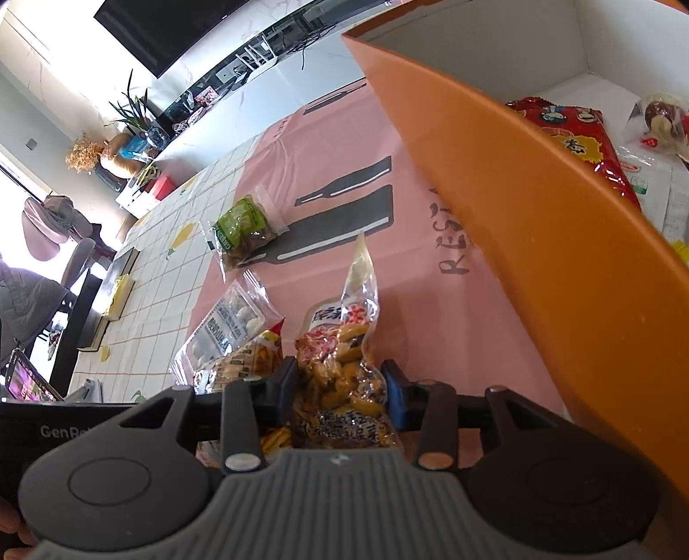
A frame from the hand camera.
The Euclidean distance from point 239,229 to the bean-snack pouch at 346,376 measures 7.5 inches.
In the real scene, point 425,372 and the orange box at 578,266 are separated by 4.4 inches, point to point.
Out of the orange box at 578,266 and point 383,392, the one further from the camera is point 383,392.
Point 467,370 has a depth from the camera of 5.7 inches.
